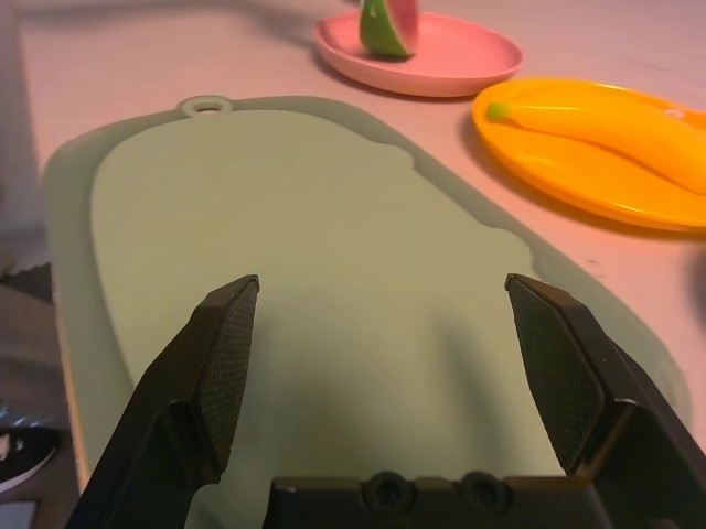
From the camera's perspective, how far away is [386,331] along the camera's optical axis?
179mm

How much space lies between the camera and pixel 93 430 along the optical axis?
14.5 centimetres

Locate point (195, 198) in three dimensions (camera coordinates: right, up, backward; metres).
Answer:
(-0.081, 0.035, -0.234)

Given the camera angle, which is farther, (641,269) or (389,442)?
(641,269)

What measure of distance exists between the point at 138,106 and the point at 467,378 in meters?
0.294

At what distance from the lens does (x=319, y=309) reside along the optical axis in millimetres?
186

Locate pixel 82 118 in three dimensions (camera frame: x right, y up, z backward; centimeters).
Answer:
(-18.3, 10.1, -29.8)

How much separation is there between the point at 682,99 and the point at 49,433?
101.0 centimetres

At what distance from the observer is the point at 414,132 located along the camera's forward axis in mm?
309

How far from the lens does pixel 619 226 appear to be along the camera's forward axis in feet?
0.793

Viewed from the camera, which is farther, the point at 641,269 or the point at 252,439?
the point at 641,269

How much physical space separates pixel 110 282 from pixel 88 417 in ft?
0.197

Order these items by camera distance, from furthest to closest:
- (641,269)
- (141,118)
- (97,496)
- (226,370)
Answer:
1. (141,118)
2. (641,269)
3. (226,370)
4. (97,496)

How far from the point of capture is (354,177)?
25.9cm

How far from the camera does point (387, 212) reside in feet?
0.779

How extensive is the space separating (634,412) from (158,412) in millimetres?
84

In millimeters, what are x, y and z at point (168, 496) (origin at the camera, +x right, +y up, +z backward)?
(-32, -42, -77)

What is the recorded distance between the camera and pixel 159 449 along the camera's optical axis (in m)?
0.075

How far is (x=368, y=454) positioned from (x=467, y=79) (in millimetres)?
295

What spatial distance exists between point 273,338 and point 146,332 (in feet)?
0.164

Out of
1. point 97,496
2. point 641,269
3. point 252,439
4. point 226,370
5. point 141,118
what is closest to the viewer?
point 97,496

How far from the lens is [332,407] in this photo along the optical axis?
0.502ft

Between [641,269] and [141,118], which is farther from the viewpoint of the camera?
[141,118]
